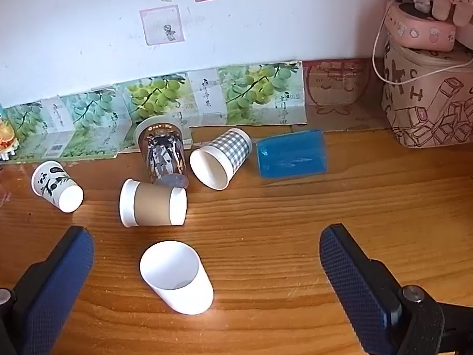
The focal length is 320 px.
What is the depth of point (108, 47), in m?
0.591
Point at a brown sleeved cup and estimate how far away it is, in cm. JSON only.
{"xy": [153, 202], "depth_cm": 43.5}
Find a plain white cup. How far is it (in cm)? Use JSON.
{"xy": [176, 277], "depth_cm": 31.9}
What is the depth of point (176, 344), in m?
0.321
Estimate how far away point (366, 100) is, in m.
0.585
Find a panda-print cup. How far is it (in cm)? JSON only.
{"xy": [57, 186], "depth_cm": 50.5}
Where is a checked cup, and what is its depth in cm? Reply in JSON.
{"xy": [219, 158], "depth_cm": 46.3}
